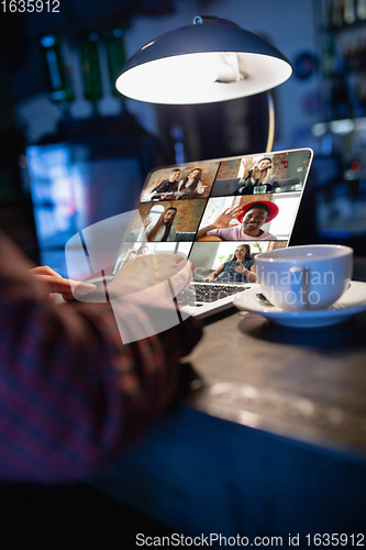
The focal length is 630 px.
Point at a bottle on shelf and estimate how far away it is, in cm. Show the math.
Location: (56, 69)
Edge pixels: (47, 34), (65, 103)
Size in pixels = √((65 - 47)² + (103 - 34)²) = 71 px
Real size ≈ 28.7 cm
Depth = focal length × real size / size in pixels = 630 × 28.7 / 71 = 254.7 cm
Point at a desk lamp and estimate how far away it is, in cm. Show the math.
Location: (206, 66)
Edge pixels: (122, 68), (289, 66)
Size in pixels = √((289 - 122)² + (68 - 66)²) = 167 px
Real size ≈ 25.0 cm
Depth = focal length × real size / size in pixels = 630 × 25.0 / 167 = 94.3 cm
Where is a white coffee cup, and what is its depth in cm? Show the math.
Location: (305, 275)
Edge pixels: (258, 281), (352, 270)
Size in pixels = √((352 - 258)² + (281 - 270)²) = 95 px
Real size ≈ 9.9 cm
Depth = focal length × real size / size in pixels = 630 × 9.9 / 95 = 65.7 cm
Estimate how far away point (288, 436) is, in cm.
51.6
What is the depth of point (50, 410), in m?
0.509
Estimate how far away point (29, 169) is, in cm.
266.7
